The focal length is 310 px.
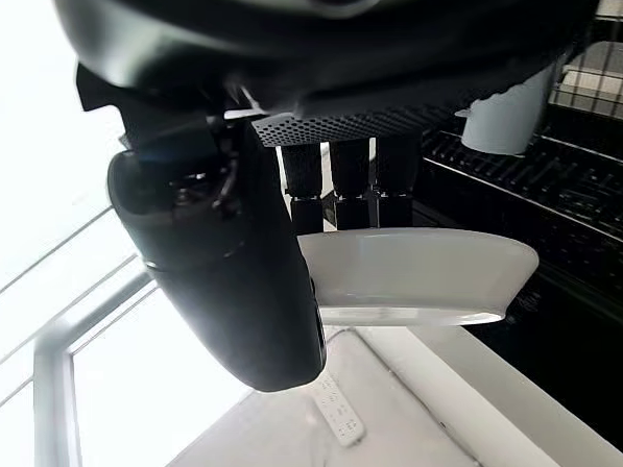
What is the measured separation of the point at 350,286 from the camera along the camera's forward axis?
11.3 centimetres

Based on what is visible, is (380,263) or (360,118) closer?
(360,118)

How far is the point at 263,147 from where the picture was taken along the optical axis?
2.58 inches

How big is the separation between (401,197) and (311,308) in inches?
3.04

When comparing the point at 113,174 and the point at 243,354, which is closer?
the point at 113,174

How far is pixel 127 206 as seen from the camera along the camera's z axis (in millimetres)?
55

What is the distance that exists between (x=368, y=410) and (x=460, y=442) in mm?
221

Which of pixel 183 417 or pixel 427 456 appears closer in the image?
pixel 427 456

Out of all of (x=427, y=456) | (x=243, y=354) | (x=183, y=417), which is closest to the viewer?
(x=243, y=354)

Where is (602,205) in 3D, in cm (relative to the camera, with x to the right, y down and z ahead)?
(36.2, -3.4, 39.8)

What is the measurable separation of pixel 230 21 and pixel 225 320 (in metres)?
0.057

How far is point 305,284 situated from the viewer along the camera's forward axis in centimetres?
8.2

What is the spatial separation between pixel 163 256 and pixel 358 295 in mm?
73

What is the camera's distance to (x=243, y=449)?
2.772 feet

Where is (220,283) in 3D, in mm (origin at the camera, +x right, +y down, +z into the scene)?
(-19, 10, 65)

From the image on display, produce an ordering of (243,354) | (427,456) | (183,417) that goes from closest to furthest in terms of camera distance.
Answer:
1. (243,354)
2. (427,456)
3. (183,417)

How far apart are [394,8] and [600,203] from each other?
0.503 meters

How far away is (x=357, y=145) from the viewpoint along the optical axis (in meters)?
0.129

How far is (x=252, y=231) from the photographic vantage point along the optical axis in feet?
0.203

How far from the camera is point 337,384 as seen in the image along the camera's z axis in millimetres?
858

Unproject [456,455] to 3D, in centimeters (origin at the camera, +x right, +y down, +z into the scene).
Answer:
(31.3, 47.9, 66.2)

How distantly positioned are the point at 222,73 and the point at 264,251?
0.108ft

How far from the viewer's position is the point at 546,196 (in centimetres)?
43.6
